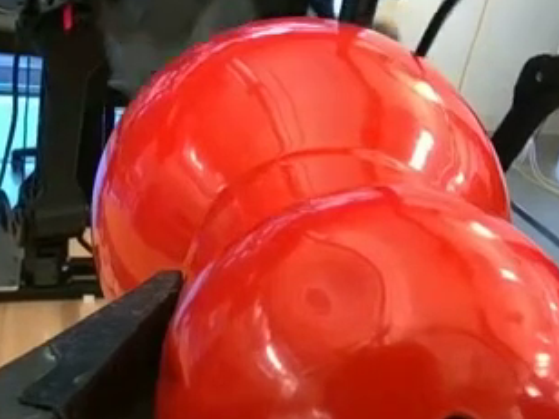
1. Is distance camera to the spot at pixel column 487, row 89 smaller than 300 inches? Return a boolean.
true
2. Tell me how far into the scene the spot at pixel column 496, row 233 sits, measured from the camera. (Unit: inches) Round it. Say it as you would aloud.
three inches
3. Depth reading at the spot at pixel column 153, row 307, in inches? Round it. Say it as you would aloud.
three inches
